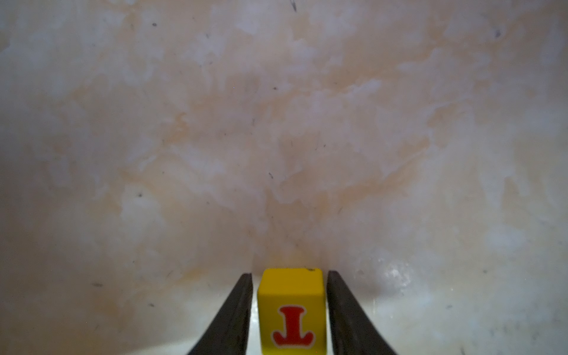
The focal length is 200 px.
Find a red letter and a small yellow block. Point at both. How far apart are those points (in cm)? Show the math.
Red letter: pixel (293, 339), depth ≈ 8.5 cm
Small yellow block: pixel (290, 289), depth ≈ 8.8 cm
Difference in the image plane ≈ 1.8 cm
Depth difference = 8.8 − 8.5 = 0.3 cm
Distance = √(difference in the image plane² + depth difference²) = √(1.8² + 0.3²) = 1.8 cm
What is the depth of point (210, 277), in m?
0.107
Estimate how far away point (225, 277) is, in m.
0.106
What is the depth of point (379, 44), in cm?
9.0
